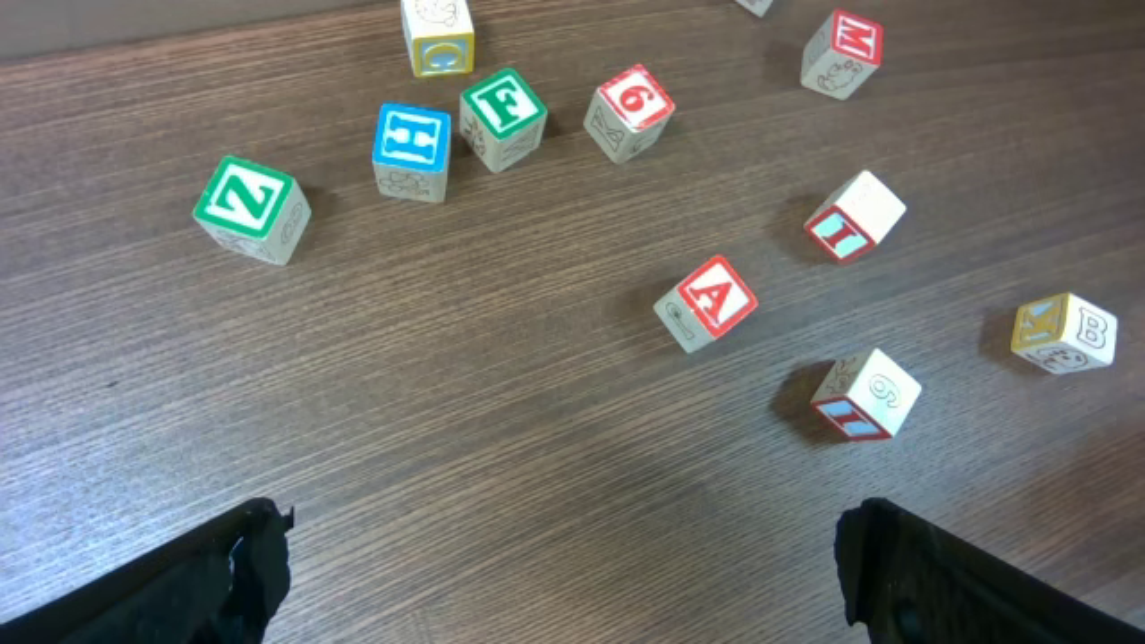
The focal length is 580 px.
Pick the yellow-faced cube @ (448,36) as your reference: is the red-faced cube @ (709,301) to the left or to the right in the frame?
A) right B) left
A
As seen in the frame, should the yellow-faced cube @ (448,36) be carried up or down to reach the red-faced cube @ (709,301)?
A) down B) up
A
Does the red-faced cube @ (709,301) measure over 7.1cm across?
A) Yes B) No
B
